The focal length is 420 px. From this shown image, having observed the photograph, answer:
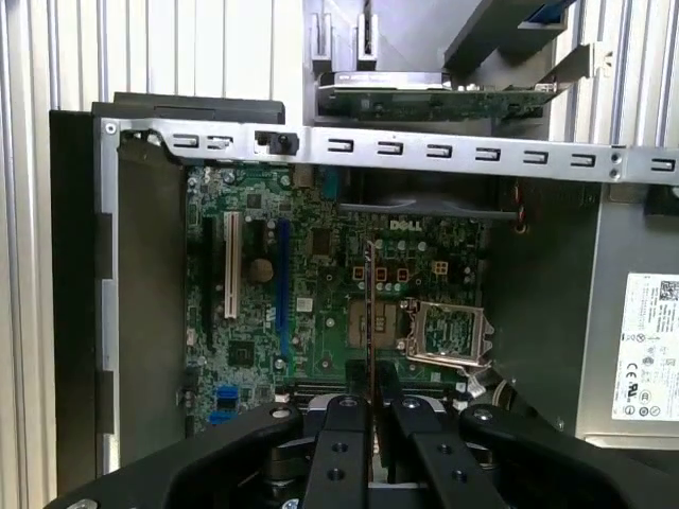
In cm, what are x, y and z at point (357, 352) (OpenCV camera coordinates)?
(1.4, 8.0, 35.9)

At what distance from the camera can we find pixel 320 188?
344mm

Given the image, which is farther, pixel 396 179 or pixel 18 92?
pixel 18 92

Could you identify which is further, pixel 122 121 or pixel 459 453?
pixel 122 121

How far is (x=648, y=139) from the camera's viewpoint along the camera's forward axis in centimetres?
35.7

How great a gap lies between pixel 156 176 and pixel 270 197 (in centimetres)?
8.8

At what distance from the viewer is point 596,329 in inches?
8.42

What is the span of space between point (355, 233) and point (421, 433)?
0.839ft

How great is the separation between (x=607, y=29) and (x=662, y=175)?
233 millimetres

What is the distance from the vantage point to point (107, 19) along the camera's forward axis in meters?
0.340

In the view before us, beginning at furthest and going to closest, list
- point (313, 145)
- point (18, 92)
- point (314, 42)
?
1. point (18, 92)
2. point (314, 42)
3. point (313, 145)

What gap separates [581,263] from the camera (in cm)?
22.0

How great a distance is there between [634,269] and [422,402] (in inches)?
6.12

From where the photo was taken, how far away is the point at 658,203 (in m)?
0.199

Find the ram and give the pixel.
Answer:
(368, 308)

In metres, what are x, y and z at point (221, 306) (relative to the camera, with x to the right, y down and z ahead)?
(-0.097, 0.039, 0.342)

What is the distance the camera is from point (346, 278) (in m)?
0.353

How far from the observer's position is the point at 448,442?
0.096 metres
